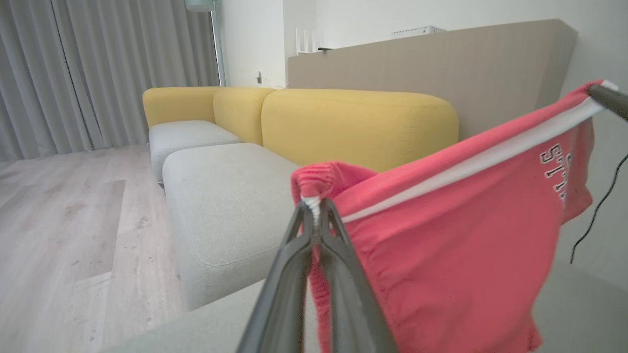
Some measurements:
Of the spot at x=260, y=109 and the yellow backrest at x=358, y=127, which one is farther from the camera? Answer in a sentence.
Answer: That's the spot at x=260, y=109.
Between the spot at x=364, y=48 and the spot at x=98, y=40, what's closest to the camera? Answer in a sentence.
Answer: That would be the spot at x=364, y=48.
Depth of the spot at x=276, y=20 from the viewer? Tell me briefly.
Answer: 1.70 m, roughly.
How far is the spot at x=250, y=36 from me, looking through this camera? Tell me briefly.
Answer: Roughly 2.12 m from the viewpoint.
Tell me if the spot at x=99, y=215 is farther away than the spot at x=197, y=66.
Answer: No.
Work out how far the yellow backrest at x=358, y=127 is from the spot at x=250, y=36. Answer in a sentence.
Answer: It comes to 1.86 m.
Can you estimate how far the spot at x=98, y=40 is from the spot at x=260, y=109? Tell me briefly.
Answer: approx 2.37 m
